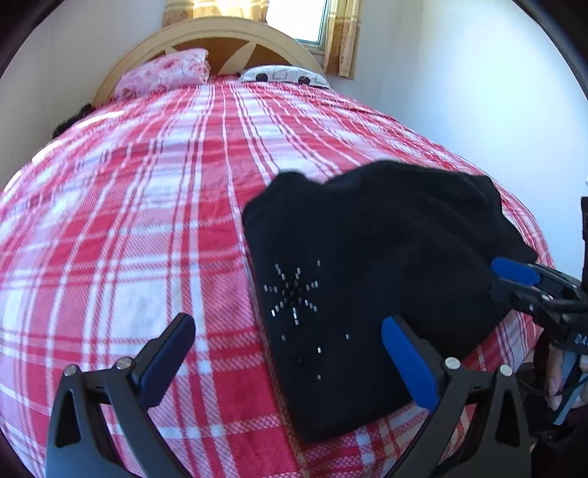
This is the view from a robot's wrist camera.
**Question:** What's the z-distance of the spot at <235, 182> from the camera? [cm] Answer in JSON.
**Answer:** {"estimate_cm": 24.0}

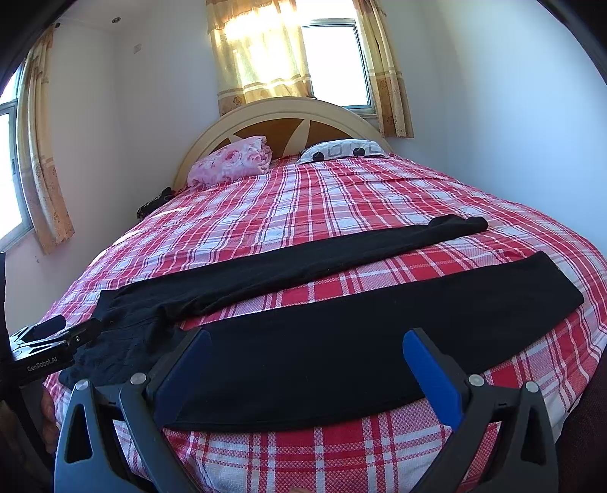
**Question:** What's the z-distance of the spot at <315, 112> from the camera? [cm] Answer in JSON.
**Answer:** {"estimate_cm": 156.0}

